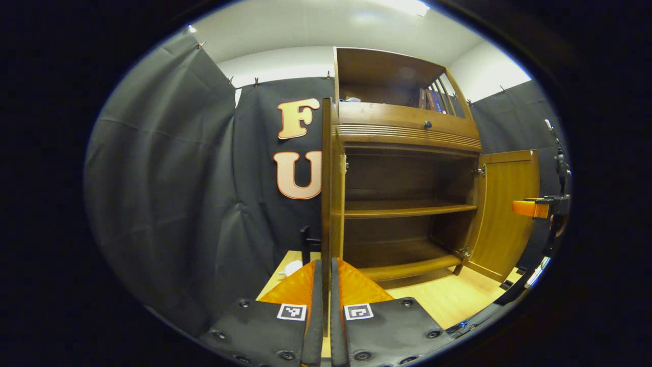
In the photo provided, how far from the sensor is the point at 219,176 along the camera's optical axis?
806 millimetres

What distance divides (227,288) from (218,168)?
82.6cm

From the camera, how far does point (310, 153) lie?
975mm

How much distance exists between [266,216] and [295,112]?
2.699 feet

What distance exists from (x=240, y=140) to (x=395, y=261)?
47.67 inches

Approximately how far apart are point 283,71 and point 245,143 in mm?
787

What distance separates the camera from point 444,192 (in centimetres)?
69.1

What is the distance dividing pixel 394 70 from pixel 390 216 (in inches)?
34.55

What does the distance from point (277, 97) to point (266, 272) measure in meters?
1.483

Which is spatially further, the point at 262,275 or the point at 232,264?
the point at 262,275

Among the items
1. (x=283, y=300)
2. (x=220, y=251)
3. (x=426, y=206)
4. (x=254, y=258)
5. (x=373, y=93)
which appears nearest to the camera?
(x=283, y=300)

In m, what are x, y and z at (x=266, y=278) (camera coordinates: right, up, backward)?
(-0.444, -0.794, -0.987)

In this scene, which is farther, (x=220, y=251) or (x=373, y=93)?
(x=373, y=93)

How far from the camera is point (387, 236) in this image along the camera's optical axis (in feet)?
2.701

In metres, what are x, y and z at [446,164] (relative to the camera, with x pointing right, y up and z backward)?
(0.627, 0.125, -0.667)

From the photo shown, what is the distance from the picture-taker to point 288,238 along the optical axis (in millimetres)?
1064

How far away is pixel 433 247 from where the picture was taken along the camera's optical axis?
672 millimetres

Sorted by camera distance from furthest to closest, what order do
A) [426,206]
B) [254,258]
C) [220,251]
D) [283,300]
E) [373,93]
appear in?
1. [254,258]
2. [373,93]
3. [220,251]
4. [426,206]
5. [283,300]

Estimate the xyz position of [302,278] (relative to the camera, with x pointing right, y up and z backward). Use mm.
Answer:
(-16, -74, -97)

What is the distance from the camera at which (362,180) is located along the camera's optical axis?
80.3cm

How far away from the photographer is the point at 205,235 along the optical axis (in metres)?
0.640

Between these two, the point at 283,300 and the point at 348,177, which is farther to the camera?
the point at 348,177

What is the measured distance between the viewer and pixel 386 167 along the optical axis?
793 millimetres
